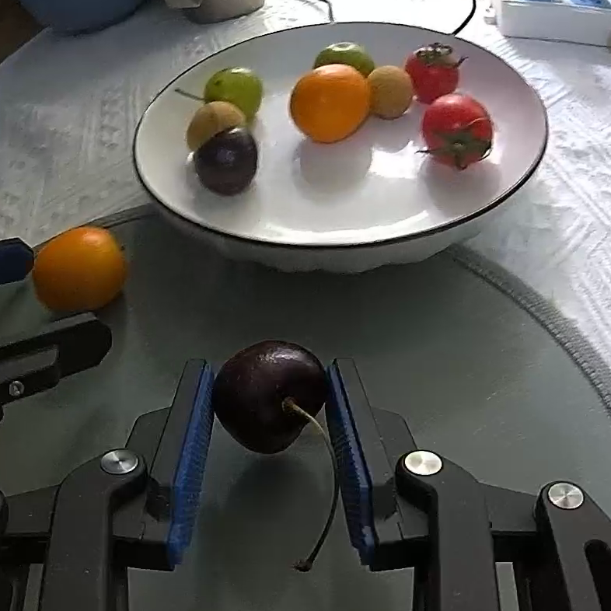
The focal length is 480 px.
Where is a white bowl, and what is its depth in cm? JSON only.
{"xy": [508, 197], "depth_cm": 13.8}
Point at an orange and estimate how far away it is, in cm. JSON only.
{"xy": [78, 269], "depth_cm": 16.0}
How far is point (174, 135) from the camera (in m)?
0.216
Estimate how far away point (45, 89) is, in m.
0.334
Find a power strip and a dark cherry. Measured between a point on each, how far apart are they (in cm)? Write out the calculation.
Power strip: at (563, 11), depth ~ 24.6 cm
Dark cherry: at (271, 407), depth ~ 11.0 cm
Difference in the image plane ~ 27.6 cm
Depth difference = 24.6 - 11.0 = 13.6 cm
Straight-line distance = sqrt(difference in the image plane**2 + depth difference**2) = sqrt(27.6**2 + 13.6**2) = 30.8 cm
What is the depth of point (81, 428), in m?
0.147
